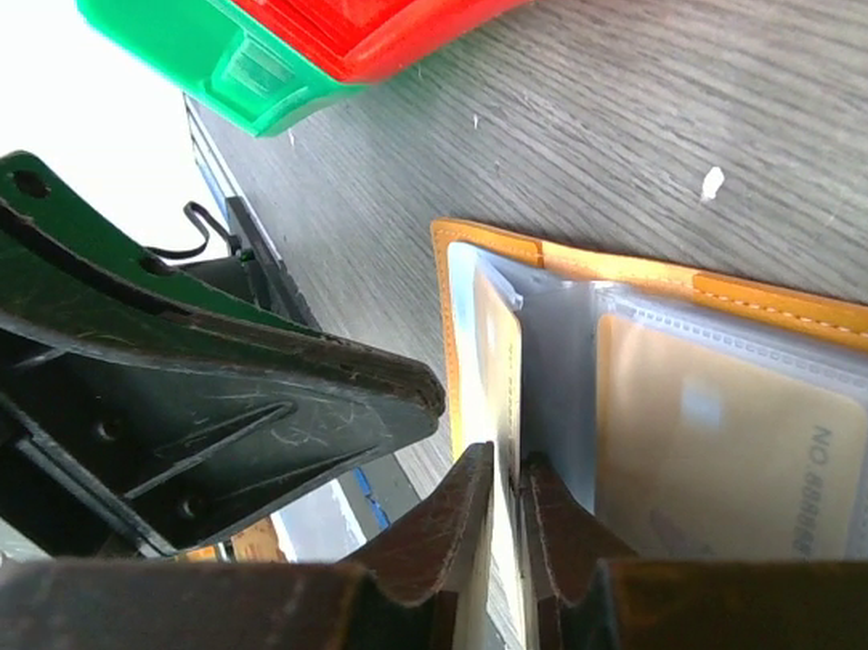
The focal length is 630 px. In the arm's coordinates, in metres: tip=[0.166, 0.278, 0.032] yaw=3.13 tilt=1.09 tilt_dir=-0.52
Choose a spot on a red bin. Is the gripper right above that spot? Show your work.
Red bin: at (361, 39)
Spot straight below the gripper: (504, 458)
Error right in the picture ≈ -0.022 m
Error up in the picture ≈ 0.089 m
Picture right, in the arm's axes = (cos(yaw), sin(yaw)) = (cos(3.13), sin(3.13)) = (-1.000, 0.012)
Picture up, in the arm's axes = (-sin(yaw), cos(yaw)) = (-0.012, -1.000)
Move = error right × picture right + error up × picture up = -0.022 × (-1.000, 0.012) + 0.089 × (-0.012, -1.000) = (0.021, -0.089) m
Target = tip + move = (0.166, 0.278) + (0.021, -0.089) = (0.187, 0.189) m
Distance to move = √(0.021² + (-0.089)²) = 0.091 m
Lined up (within 0.02 m)? 0.091 ≥ 0.02, so no
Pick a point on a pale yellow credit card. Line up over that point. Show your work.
Pale yellow credit card: at (729, 456)
Spot straight below the gripper: (504, 458)
Error right in the picture ≈ 0.052 m
Error up in the picture ≈ 0.024 m
Picture right, in the arm's axes = (cos(yaw), sin(yaw)) = (cos(3.13), sin(3.13)) = (-1.000, 0.012)
Picture up, in the arm's axes = (-sin(yaw), cos(yaw)) = (-0.012, -1.000)
Move = error right × picture right + error up × picture up = 0.052 × (-1.000, 0.012) + 0.024 × (-0.012, -1.000) = (-0.052, -0.023) m
Target = tip + move = (0.166, 0.278) + (-0.052, -0.023) = (0.114, 0.255) m
Distance to move = √((-0.052)² + (-0.023)²) = 0.057 m
Lined up before moving (within 0.02 m)? 0.057 ≥ 0.02, so no
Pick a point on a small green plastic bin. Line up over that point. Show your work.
Small green plastic bin: at (201, 42)
Spot straight below the gripper: (504, 458)
Error right in the picture ≈ -0.158 m
Error up in the picture ≈ 0.095 m
Picture right, in the arm's axes = (cos(yaw), sin(yaw)) = (cos(3.13), sin(3.13)) = (-1.000, 0.012)
Picture up, in the arm's axes = (-sin(yaw), cos(yaw)) = (-0.012, -1.000)
Move = error right × picture right + error up × picture up = -0.158 × (-1.000, 0.012) + 0.095 × (-0.012, -1.000) = (0.157, -0.097) m
Target = tip + move = (0.166, 0.278) + (0.157, -0.097) = (0.323, 0.181) m
Distance to move = √(0.157² + (-0.097)²) = 0.185 m
Lined up before moving (within 0.02 m)? 0.185 ≥ 0.02, so no
